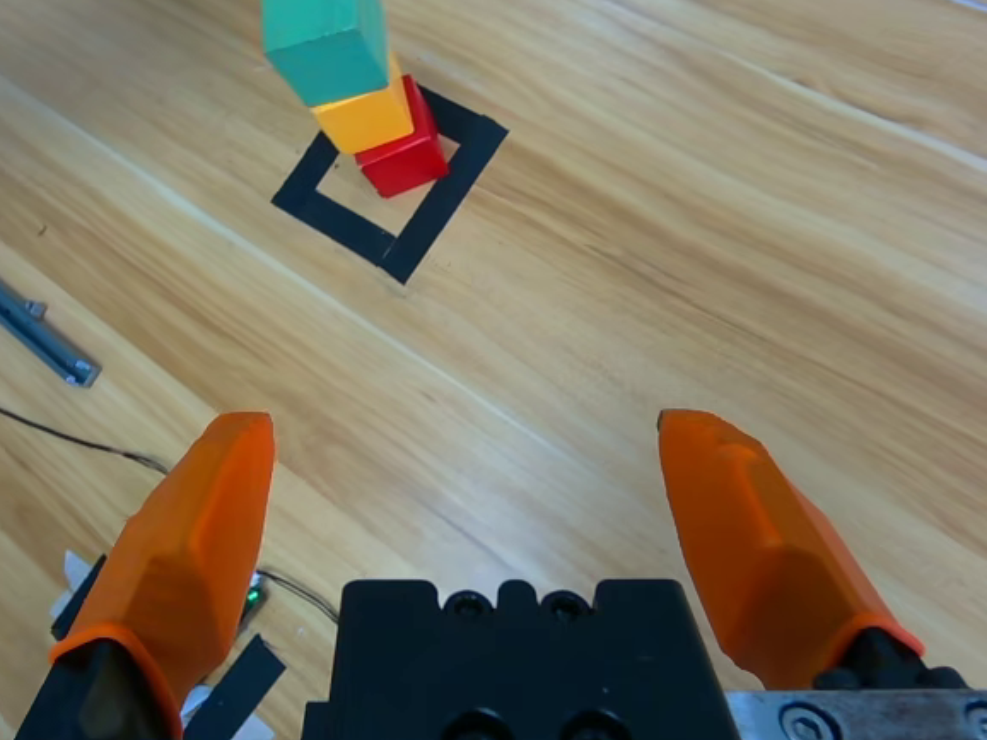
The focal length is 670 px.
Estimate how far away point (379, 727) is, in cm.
6.6
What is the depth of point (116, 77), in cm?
44.1
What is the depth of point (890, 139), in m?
0.316
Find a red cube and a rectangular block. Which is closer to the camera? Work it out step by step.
Red cube: pixel (400, 164), depth ≈ 34.7 cm
Rectangular block: pixel (362, 122), depth ≈ 31.3 cm
Depths: 31.3 < 34.7
Closer: rectangular block
